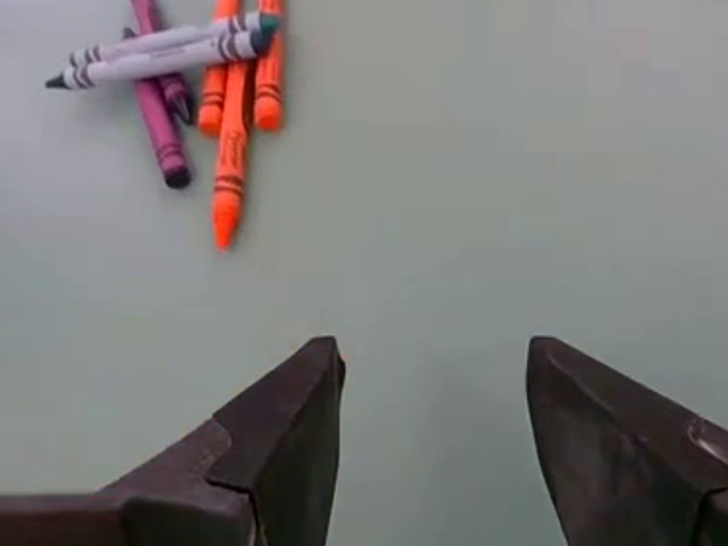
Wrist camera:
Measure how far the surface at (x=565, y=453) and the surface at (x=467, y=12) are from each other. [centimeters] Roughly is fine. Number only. 16
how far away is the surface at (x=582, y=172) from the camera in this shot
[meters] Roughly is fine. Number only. 0.16
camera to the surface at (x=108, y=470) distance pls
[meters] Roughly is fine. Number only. 0.16
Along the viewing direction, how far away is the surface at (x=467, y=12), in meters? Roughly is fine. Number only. 0.21
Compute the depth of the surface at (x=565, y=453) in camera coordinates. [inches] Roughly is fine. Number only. 4
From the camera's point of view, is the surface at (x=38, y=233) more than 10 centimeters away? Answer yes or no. Yes
